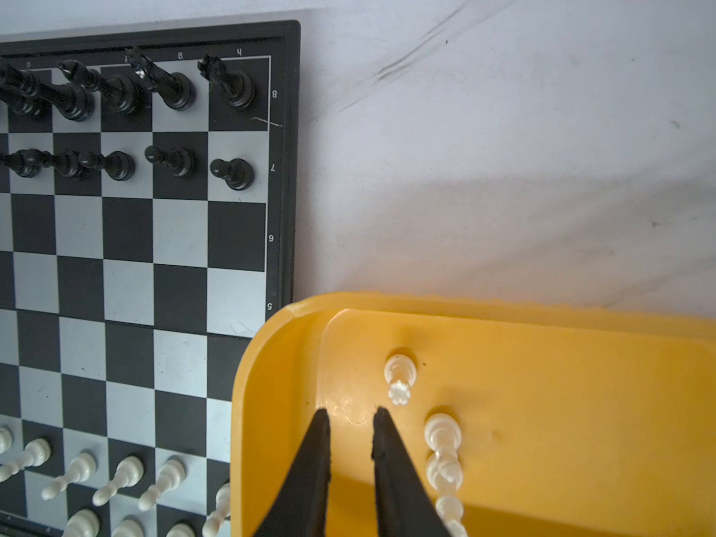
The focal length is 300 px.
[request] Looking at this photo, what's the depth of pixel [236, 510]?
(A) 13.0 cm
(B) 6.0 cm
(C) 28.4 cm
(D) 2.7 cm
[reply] A
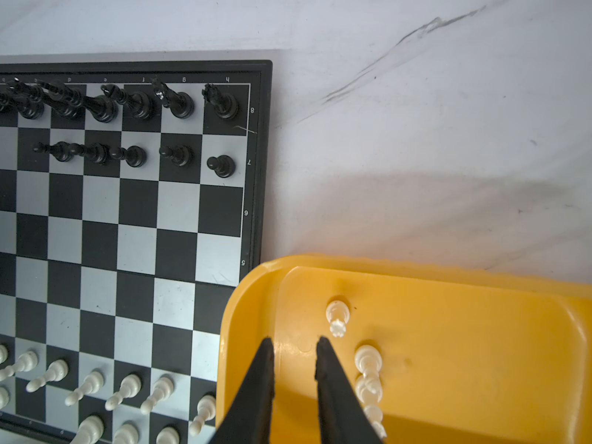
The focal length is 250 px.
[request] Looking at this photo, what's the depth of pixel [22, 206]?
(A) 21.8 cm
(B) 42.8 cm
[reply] A
